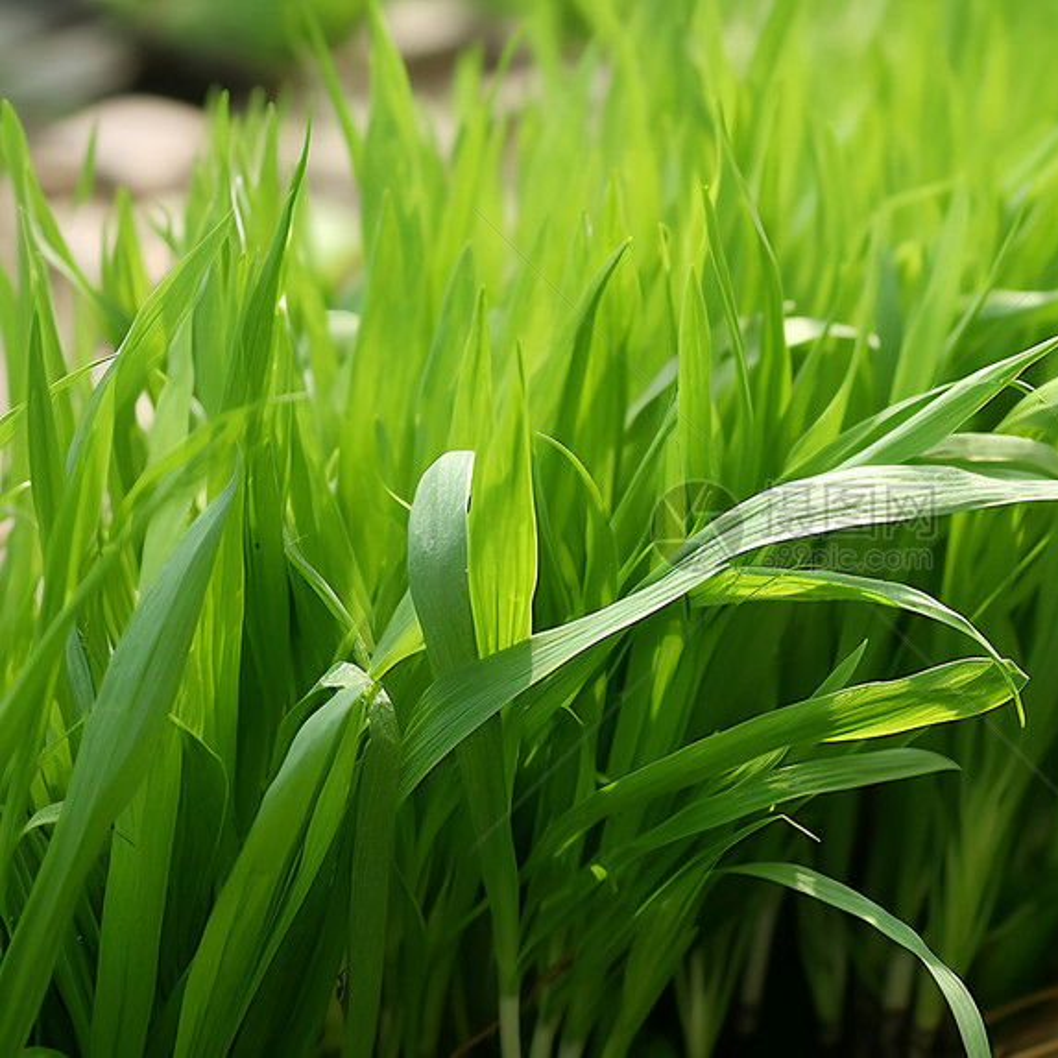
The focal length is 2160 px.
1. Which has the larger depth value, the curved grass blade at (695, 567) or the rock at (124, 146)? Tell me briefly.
The more distant is the rock.
